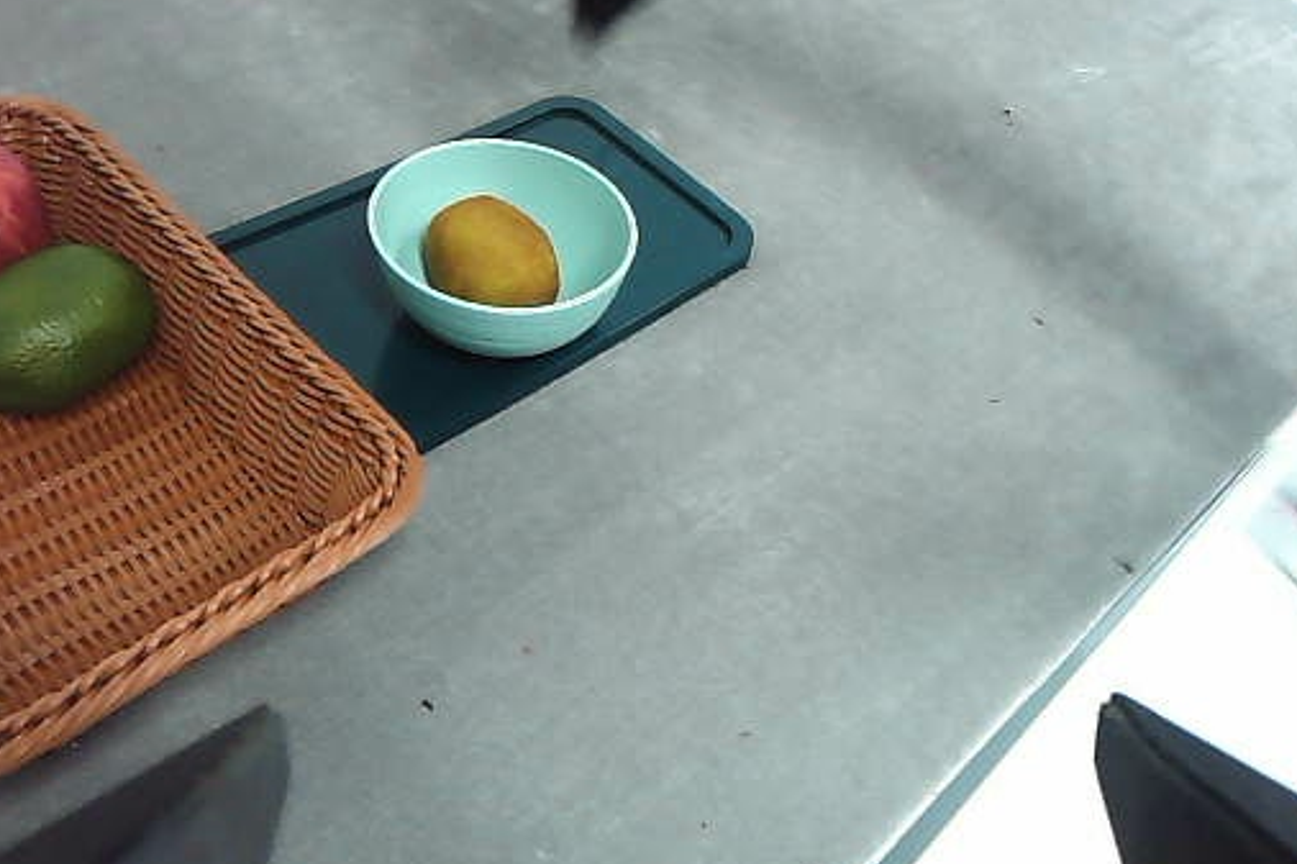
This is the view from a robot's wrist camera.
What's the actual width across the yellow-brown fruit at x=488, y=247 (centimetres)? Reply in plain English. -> For the yellow-brown fruit at x=488, y=247, the width is 6.0 cm.
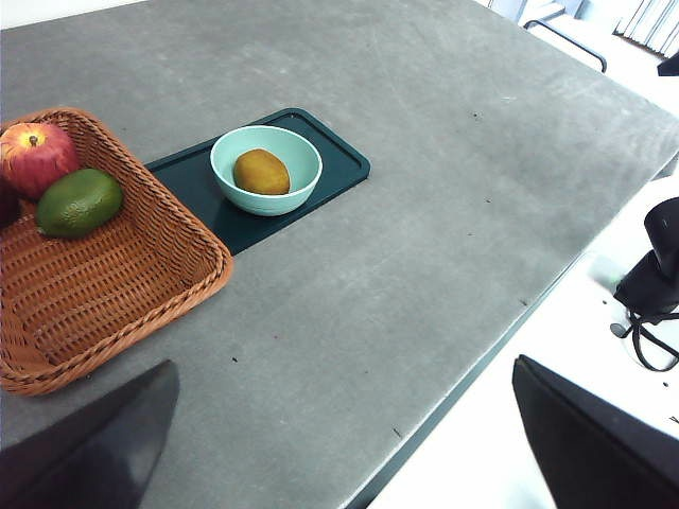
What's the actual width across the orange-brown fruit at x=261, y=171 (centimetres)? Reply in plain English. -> For the orange-brown fruit at x=261, y=171, the width is 6.0 cm.
